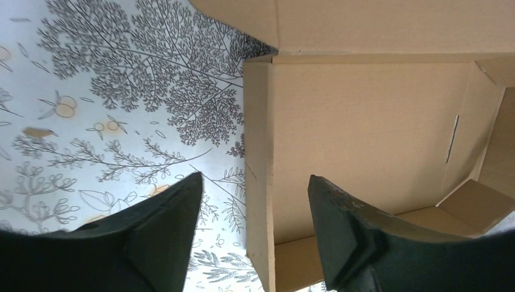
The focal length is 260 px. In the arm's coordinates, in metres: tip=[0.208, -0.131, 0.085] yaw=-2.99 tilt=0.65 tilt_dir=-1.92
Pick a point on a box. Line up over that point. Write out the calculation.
Box: at (378, 91)
Where the gripper would land: (223, 144)
Gap right in the image ≈ 0.154 m
Gap up in the image ≈ 0.039 m
Image right, in the arm's axes = (cos(yaw), sin(yaw)) = (cos(-2.99), sin(-2.99)) = (-0.989, -0.151)
Image up, in the arm's axes = (-sin(yaw), cos(yaw)) = (0.151, -0.989)
Move = gap right × image right + gap up × image up = 0.154 × (-0.989, -0.151) + 0.039 × (0.151, -0.989) = (-0.146, -0.062) m
Target = tip + move = (0.208, -0.131) + (-0.146, -0.062) = (0.062, -0.193) m
Length of the move = √((-0.146)² + (-0.062)²) = 0.159 m
Lined up to begin with (within 0.02 m)? 0.159 ≥ 0.02, so no
